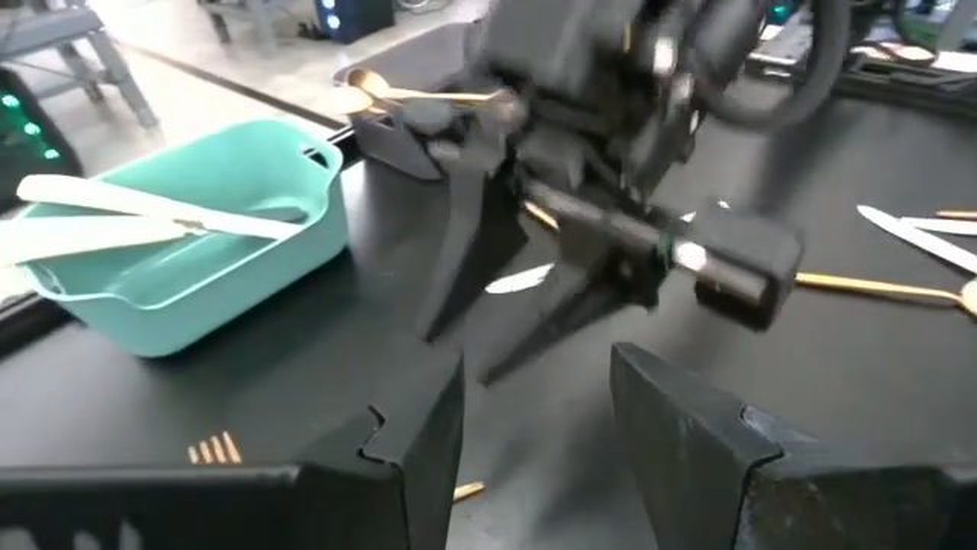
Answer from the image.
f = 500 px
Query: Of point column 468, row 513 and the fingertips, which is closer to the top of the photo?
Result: the fingertips
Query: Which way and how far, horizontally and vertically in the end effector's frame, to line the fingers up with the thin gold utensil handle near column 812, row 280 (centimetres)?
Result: right 22.5cm; down 6.9cm
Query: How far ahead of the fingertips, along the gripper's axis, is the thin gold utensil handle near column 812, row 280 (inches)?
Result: 9.7in
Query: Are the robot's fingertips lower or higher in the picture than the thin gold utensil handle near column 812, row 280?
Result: lower
